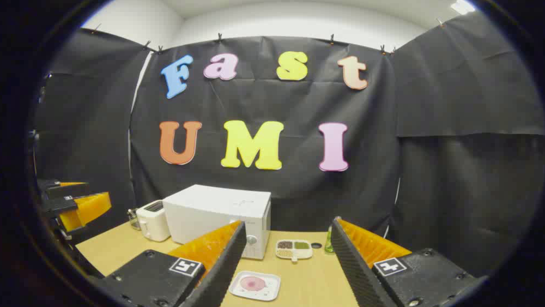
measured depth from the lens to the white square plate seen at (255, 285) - 42.6 centimetres
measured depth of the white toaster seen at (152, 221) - 56.7 centimetres
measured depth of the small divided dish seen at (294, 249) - 66.2 centimetres
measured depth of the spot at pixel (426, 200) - 60.9 centimetres
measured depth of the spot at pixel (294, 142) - 98.7 centimetres
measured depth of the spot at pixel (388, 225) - 90.0 centimetres
